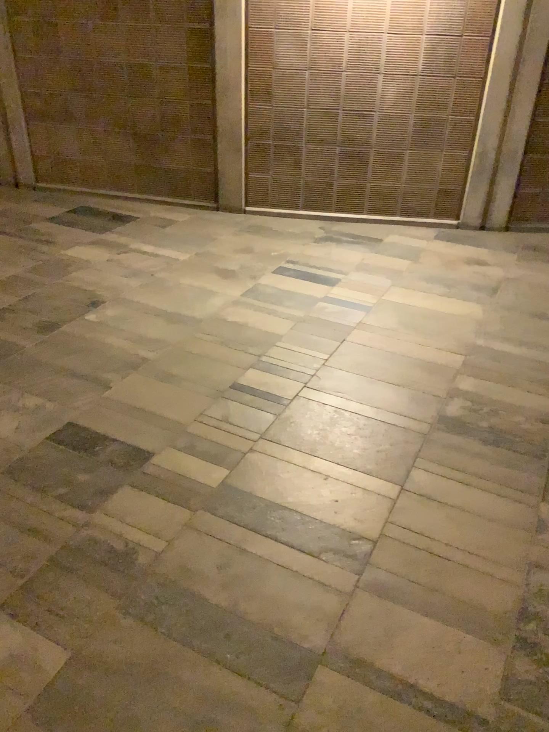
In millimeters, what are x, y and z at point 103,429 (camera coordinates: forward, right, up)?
(2506, -703, -292)

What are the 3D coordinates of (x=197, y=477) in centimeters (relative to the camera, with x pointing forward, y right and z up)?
(228, -29, -45)

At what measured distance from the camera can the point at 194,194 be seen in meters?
4.97

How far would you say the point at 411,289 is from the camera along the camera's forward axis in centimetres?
379

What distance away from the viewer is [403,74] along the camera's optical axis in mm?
4270

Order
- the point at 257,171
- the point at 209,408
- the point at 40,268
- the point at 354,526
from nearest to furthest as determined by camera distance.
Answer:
the point at 354,526
the point at 209,408
the point at 40,268
the point at 257,171

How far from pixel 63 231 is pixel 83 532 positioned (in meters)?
3.00

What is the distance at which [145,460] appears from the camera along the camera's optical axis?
92.7 inches

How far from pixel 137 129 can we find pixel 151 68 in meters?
0.46

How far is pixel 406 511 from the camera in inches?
84.6

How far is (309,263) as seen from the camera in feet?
13.4

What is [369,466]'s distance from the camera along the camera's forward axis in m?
2.36

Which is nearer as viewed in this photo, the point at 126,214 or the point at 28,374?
the point at 28,374

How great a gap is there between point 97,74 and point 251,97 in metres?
1.24

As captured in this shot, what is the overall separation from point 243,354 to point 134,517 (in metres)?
1.16

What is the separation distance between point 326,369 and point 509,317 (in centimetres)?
123

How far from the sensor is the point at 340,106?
443cm

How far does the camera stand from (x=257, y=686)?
62.9 inches

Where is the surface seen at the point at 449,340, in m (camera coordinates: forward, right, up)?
(3.22, 0.93, 0.09)

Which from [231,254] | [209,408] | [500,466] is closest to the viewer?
[500,466]

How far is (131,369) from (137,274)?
113 cm

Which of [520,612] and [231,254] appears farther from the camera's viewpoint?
[231,254]

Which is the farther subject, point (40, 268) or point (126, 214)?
point (126, 214)
